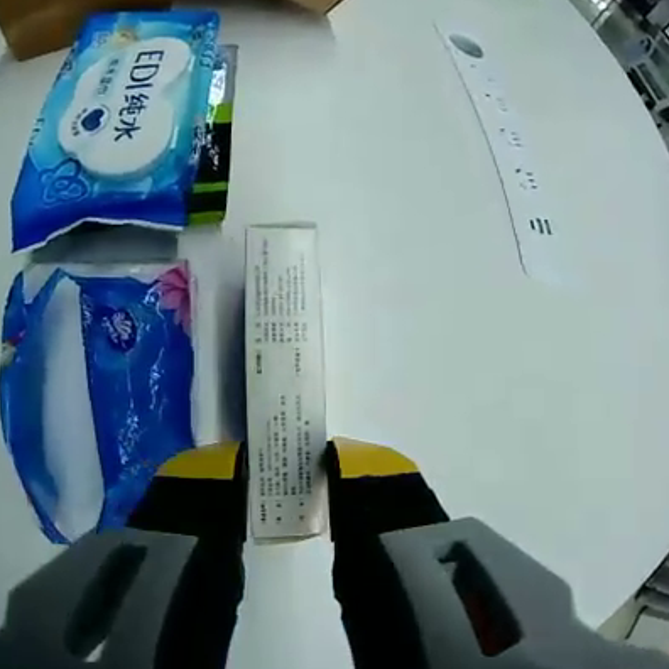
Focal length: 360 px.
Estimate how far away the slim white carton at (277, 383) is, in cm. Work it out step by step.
Actual size ≈ 2.7 cm
Edge pixels: (246, 384), (326, 382)
Size in the image = √((326 − 246)² + (384 − 382)²) = 80 px
Distance = focal length × actual size / size in the image = 360 × 2.7 / 80 = 12.2 cm
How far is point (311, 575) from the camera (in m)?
0.149
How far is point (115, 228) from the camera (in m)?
0.186
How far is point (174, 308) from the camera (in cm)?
13.8
